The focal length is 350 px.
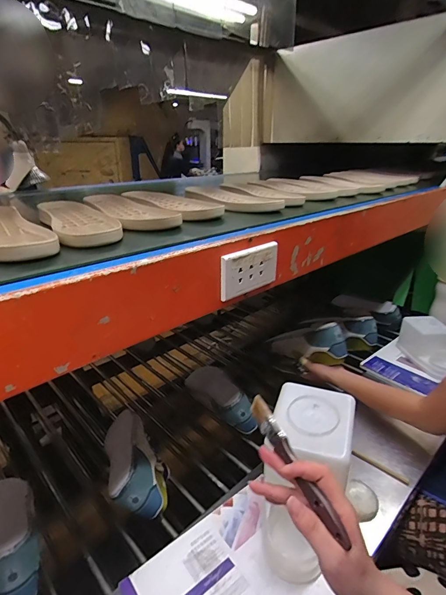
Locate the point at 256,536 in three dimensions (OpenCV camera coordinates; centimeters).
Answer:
(5.5, 38.6, 56.7)

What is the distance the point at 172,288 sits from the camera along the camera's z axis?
0.461m

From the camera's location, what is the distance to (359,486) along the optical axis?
25.82 inches

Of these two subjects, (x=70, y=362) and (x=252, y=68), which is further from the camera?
(x=252, y=68)

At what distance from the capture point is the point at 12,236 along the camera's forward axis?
0.509 m

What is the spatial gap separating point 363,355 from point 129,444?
840 millimetres

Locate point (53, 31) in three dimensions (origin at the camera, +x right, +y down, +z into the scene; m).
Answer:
(-0.475, -0.745, 0.981)

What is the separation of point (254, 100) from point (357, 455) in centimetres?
134.5

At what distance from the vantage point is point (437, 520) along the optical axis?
0.667 meters

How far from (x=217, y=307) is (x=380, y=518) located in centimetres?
50.7

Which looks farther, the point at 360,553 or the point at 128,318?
the point at 128,318

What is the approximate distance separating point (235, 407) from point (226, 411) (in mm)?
30

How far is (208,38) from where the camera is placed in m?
1.563

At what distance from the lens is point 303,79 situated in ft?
4.410

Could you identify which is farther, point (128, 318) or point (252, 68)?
point (252, 68)

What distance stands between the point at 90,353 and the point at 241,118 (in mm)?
1305

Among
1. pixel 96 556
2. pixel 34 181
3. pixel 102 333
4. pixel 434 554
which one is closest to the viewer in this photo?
pixel 102 333

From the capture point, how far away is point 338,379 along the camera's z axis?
2.994 feet

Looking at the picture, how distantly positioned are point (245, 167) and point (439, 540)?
1582mm

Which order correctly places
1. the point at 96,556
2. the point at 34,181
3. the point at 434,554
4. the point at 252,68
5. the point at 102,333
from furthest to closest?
the point at 252,68 → the point at 34,181 → the point at 96,556 → the point at 434,554 → the point at 102,333

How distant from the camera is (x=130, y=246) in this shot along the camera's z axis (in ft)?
1.733

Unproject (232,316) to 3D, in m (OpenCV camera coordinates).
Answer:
(0.041, 0.078, 1.439)

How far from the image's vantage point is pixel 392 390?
80.9 centimetres
